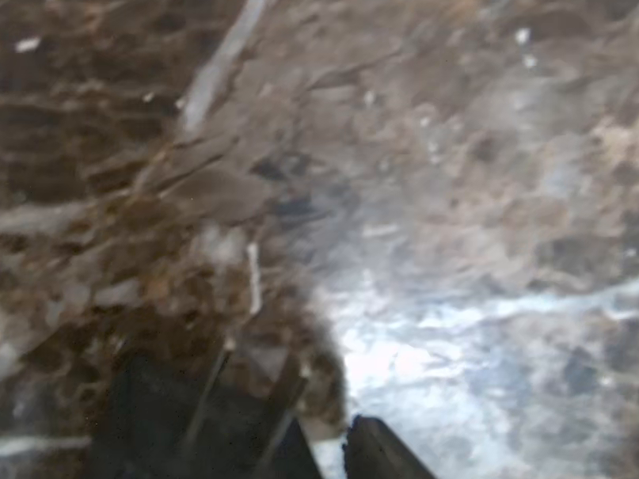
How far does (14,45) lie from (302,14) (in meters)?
0.045

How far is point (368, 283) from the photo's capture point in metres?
0.105

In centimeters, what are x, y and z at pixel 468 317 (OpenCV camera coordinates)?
(2.5, 1.2, 11.4)

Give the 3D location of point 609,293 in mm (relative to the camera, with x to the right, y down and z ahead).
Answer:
(50, 8, 122)

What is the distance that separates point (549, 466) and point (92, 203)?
0.104m

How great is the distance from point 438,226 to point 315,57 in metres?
0.037

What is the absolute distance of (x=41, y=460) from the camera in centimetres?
9.5

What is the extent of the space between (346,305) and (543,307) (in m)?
0.038

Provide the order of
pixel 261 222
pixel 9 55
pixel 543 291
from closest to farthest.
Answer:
pixel 9 55 → pixel 261 222 → pixel 543 291

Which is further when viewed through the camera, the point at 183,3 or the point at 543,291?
the point at 543,291

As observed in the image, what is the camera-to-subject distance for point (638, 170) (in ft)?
0.376

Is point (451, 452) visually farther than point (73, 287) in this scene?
Yes

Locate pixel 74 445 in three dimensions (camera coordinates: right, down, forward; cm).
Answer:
(-4.5, 3.6, 9.6)

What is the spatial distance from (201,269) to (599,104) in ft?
0.239

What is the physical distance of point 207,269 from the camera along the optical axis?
0.093 metres

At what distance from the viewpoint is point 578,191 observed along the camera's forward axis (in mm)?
112

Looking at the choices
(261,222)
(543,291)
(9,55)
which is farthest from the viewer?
(543,291)

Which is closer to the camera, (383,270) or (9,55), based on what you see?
(9,55)

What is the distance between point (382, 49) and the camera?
3.55 inches

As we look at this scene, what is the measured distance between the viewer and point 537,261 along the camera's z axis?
114 millimetres

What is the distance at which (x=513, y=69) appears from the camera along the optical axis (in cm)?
9.9

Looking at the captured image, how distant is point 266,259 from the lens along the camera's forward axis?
96mm

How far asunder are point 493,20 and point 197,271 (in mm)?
62
